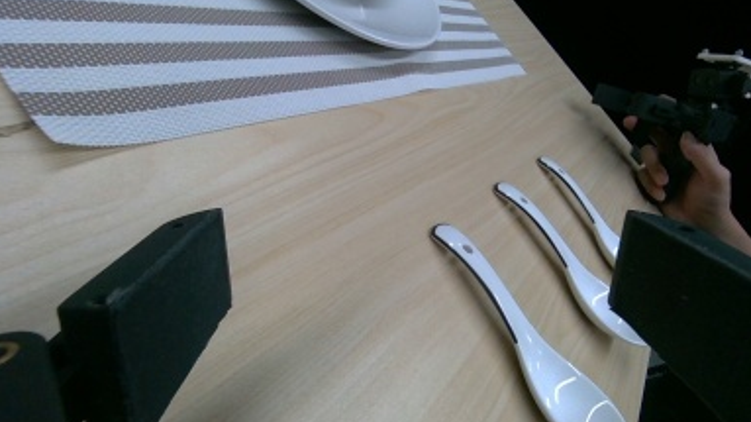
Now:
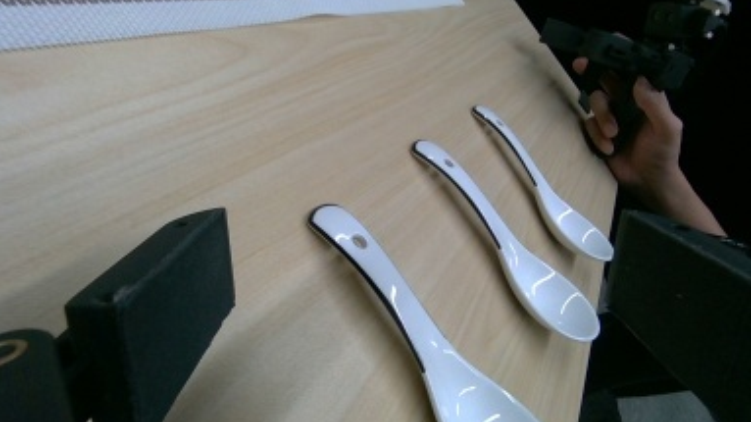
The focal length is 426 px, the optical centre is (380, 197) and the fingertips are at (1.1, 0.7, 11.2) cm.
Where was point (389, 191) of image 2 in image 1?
[481, 218]
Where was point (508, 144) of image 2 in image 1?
[569, 187]
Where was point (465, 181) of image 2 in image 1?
[537, 214]
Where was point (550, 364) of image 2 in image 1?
[612, 365]
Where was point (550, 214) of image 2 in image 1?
[606, 247]
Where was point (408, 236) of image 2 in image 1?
[497, 251]
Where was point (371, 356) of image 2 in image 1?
[477, 330]
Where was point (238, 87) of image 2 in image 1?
[380, 142]
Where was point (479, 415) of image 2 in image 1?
[557, 378]
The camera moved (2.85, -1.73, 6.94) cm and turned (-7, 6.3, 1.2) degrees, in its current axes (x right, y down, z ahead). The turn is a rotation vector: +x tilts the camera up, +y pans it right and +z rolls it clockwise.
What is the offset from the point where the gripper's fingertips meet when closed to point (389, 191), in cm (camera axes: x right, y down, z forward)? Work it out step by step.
Match in image 1: (481, 218)
Lens distortion: small
Without the rotation = (481, 218) rotated by (7, -6.3, -1.2) degrees = (433, 164)
Shift in x = 433 - 389 = 44 px
Pixels from centre = 433 - 380 = 53 px
Depth = (focal length * move right - pixels from centre * move ahead) / shift = (426 * 2.85 - 53 * 6.94) / 44 = (1214.1 - 367.82) / 44 = 846.28 / 44 = 19.2 cm
Right of the camera = (x - centre x) * depth / focal length = (389 - 380) * 19.2 / 426 = 0.4 cm
Down from the camera = (y - centre y) * depth / focal length = (191 - 197) * 19.2 / 426 = -0.3 cm
Offset = (right, down, depth) - fingertips = (0.4, -0.3, 19.2) - (1.1, 0.7, 11.2) = (-0.7, -1.0, 8.0) cm
Between the fingers? no
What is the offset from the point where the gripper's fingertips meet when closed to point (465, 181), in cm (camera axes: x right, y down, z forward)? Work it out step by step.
Match in image 1: (537, 214)
Lens distortion: small
Without the rotation = (537, 214) rotated by (7, -6.3, -1.2) degrees = (486, 159)
Shift in y = 159 - 181 = -22 px
Pixels from centre = 159 - 197 = -38 px
Depth = (focal length * move down - pixels from centre * move ahead) / shift = (426 * (-1.73) - (-38) * 6.94) / (-22) = (-736.98 - (-263.72)) / (-22) = -473.26 / (-22) = 21.5 cm
Right of the camera = (x - centre x) * depth / focal length = (465 - 380) * 21.5 / 426 = 4.3 cm
Down from the camera = (y - centre y) * depth / focal length = (181 - 197) * 21.5 / 426 = -0.8 cm
Offset = (right, down, depth) - fingertips = (4.3, -0.8, 21.5) - (1.1, 0.7, 11.2) = (3.2, -1.5, 10.3) cm
Between the fingers? no
